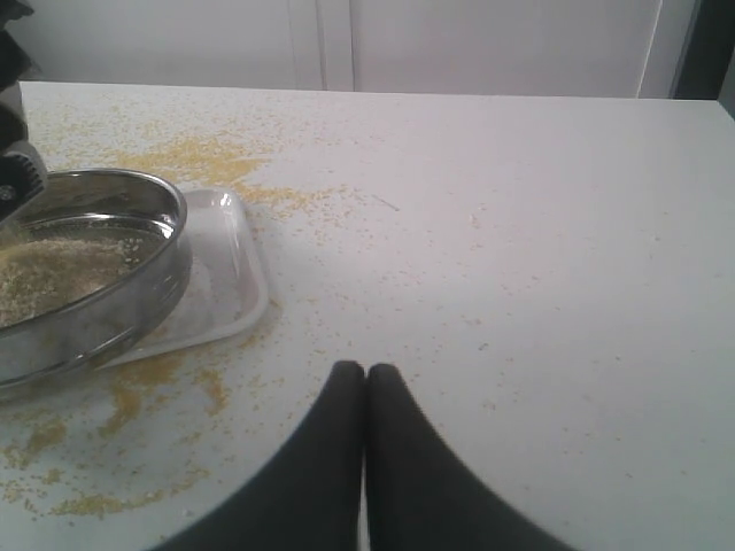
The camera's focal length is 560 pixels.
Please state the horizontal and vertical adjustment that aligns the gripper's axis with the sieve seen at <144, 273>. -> 13 centimeters to the left, 6 centimeters down
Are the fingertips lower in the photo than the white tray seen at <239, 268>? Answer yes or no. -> Yes
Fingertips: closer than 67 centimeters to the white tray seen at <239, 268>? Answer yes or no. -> Yes
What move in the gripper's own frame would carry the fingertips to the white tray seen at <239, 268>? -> 9 centimeters to the left, 9 centimeters down, 29 centimeters forward
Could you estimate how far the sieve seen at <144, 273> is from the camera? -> 33 centimeters
